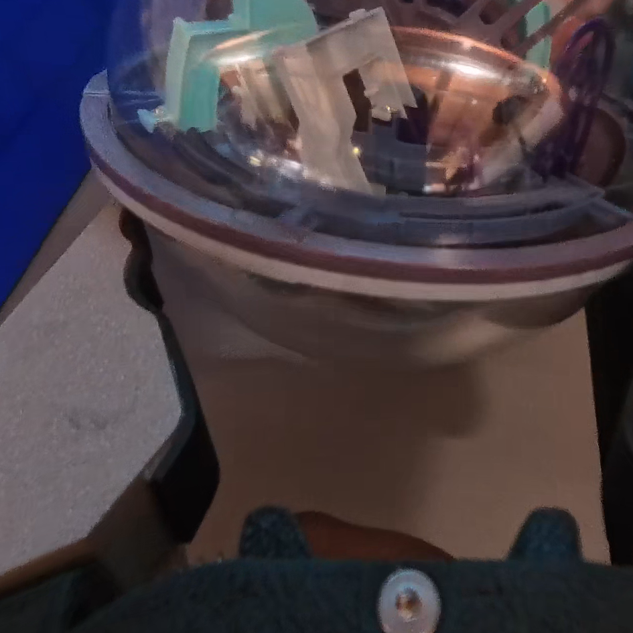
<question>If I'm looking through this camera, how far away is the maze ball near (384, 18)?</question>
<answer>91 millimeters</answer>
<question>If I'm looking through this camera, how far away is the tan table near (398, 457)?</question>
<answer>194 millimeters</answer>
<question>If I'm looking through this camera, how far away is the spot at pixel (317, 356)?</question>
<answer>124 millimeters</answer>
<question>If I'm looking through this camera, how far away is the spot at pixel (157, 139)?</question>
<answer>104 millimeters</answer>
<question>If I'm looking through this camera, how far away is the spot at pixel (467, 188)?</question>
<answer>91 millimeters</answer>
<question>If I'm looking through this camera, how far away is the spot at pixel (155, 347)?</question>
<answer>89 millimeters</answer>
